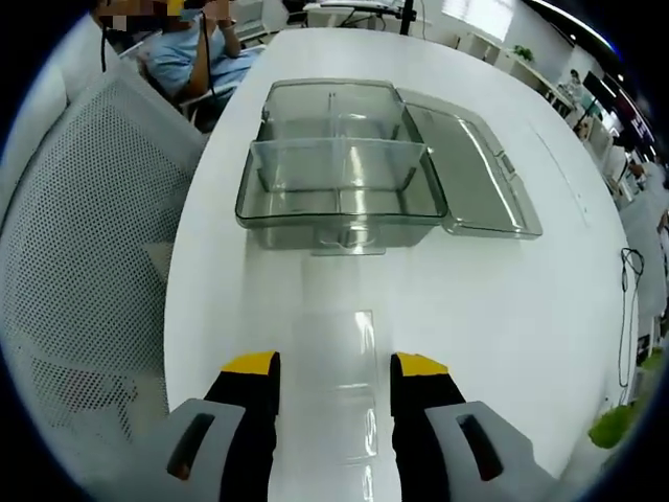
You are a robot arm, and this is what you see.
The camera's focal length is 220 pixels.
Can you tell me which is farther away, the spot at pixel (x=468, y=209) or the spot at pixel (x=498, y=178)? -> the spot at pixel (x=498, y=178)
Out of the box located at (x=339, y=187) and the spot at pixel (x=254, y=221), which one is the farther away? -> the box located at (x=339, y=187)
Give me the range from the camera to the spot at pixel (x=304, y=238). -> about 12.9 cm
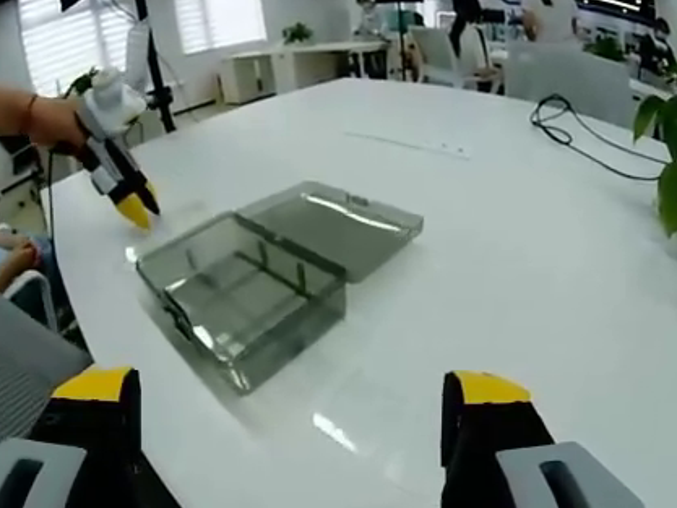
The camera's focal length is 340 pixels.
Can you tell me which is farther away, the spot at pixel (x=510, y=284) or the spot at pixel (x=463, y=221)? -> the spot at pixel (x=463, y=221)
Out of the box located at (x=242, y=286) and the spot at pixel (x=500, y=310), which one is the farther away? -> the box located at (x=242, y=286)
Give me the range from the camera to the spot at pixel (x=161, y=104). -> about 91.7 cm
